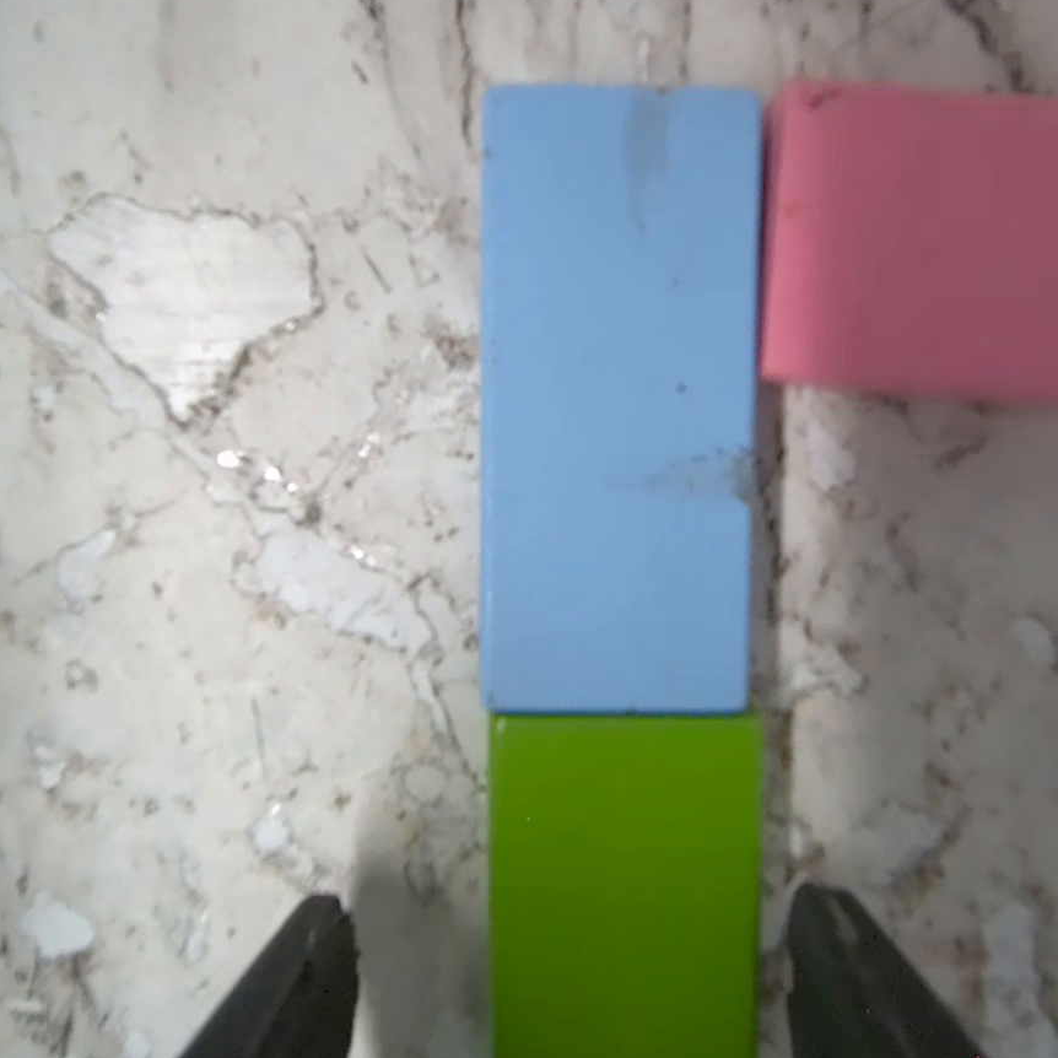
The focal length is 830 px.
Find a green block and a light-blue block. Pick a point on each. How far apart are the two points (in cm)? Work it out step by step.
Green block: at (625, 803), depth ≈ 8.8 cm
Light-blue block: at (616, 173), depth ≈ 8.5 cm
Difference in the image plane ≈ 6.1 cm
Depth difference = 8.8 - 8.5 = 0.3 cm
Distance = √(difference in the image plane² + depth difference²) = √(6.1² + 0.3²) = 6.1 cm
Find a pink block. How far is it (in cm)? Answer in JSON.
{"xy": [1009, 246], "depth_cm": 8.6}
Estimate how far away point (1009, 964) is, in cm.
10.5
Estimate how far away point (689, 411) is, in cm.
8.6
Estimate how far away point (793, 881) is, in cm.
10.3
